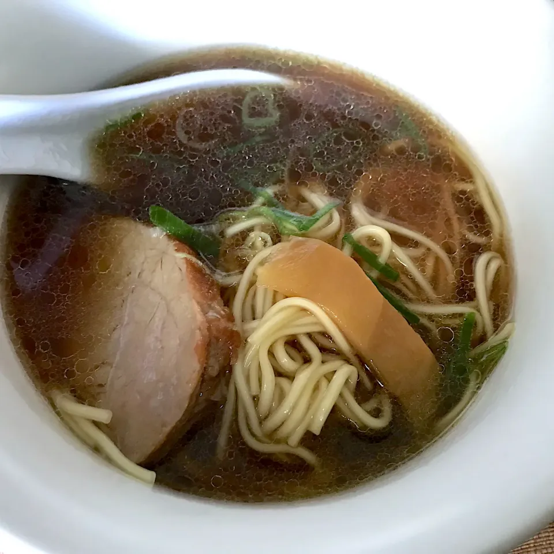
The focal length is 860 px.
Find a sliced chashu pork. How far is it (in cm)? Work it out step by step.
Pixel: (147, 334)
Edge pixels: (131, 220), (159, 455)
Apparent span = √((159 − 131)² + (455 − 220)²) = 237 px
Physical span ≈ 6.3 cm
Distance from the camera = focal length × physical span / apparent span = 860 × 6.3 / 237 = 22.9 cm
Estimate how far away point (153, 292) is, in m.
0.235
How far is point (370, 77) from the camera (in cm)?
28.2
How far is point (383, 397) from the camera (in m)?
0.227
